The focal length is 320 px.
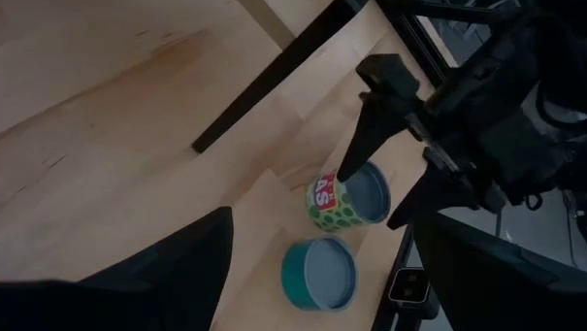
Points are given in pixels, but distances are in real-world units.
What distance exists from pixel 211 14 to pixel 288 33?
209mm

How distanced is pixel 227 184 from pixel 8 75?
6.37 inches

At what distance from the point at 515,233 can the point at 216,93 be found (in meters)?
3.30

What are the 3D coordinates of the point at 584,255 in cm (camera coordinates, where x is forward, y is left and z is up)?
(370.7, -355.3, -110.2)

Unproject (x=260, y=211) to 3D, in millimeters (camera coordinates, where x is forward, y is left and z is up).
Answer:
(287, 30, -42)

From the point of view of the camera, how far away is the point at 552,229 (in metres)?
3.35

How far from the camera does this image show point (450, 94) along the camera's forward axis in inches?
9.96

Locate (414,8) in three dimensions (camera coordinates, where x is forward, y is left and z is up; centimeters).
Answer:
(56.2, -21.9, 28.4)

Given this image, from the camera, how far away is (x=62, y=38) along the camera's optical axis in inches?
9.03

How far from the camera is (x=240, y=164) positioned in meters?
0.29

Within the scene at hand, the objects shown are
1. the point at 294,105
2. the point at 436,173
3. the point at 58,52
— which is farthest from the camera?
the point at 294,105

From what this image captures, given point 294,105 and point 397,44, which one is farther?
point 397,44

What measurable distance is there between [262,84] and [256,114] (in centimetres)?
14.3

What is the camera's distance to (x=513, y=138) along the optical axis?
8.28 inches

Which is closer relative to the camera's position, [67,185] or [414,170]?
[67,185]

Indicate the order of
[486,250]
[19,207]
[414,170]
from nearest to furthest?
[486,250] < [19,207] < [414,170]

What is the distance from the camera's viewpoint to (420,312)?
31.1cm

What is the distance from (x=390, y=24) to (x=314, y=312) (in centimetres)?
52.5

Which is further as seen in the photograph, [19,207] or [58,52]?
[58,52]

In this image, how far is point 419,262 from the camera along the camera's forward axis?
41.3cm

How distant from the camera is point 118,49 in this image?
25.2 cm

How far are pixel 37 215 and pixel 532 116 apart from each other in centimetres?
35.0

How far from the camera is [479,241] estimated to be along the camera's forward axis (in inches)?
3.02
